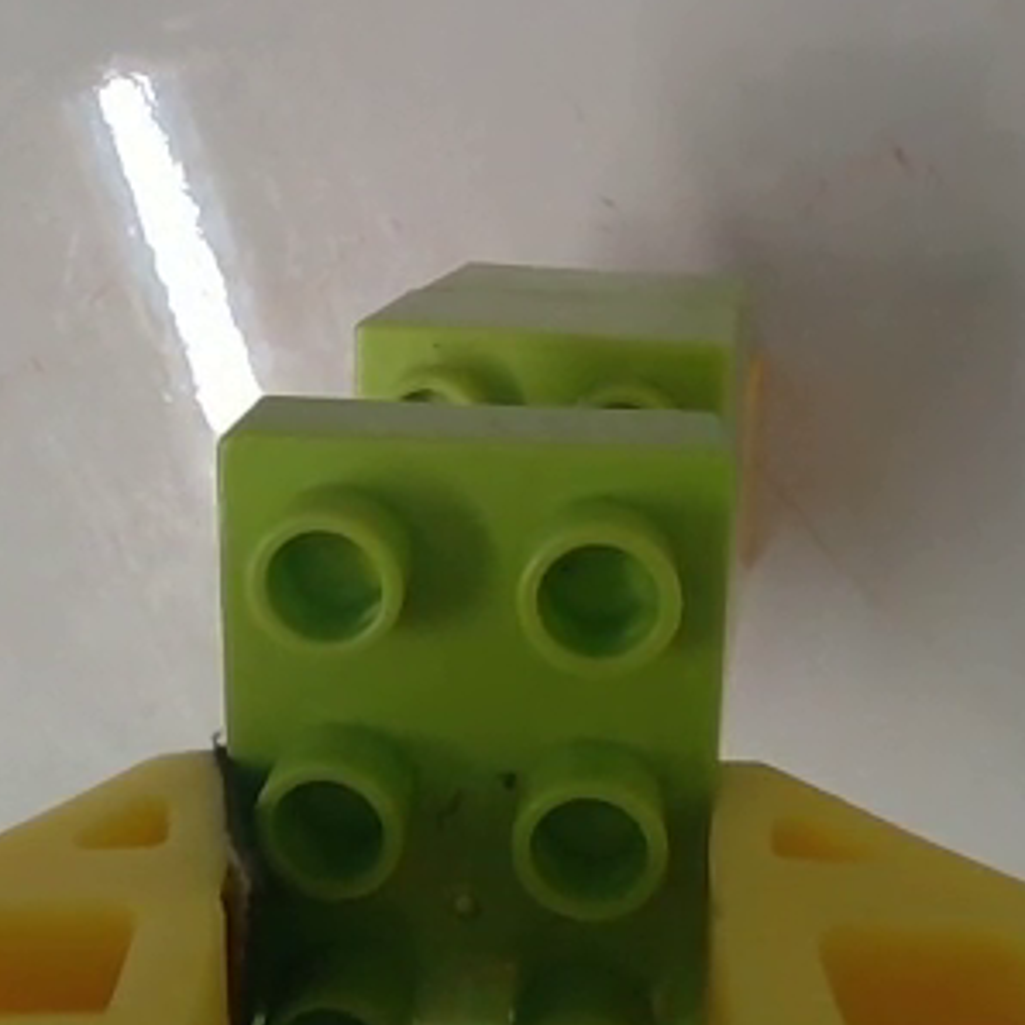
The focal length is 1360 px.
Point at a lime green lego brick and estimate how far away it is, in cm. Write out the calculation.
Position in the image: (497, 335)
Edges: (363, 324), (747, 350)
Apparent span = sqrt((747 - 363)**2 + (350 - 324)**2) = 385 px
Real span ~ 3.5 cm
Distance from the camera = focal length * real span / apparent span = 1360 * 3.5 / 385 = 12.4 cm
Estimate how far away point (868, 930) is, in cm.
7.0
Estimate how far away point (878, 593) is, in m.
0.185
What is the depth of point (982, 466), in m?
0.178
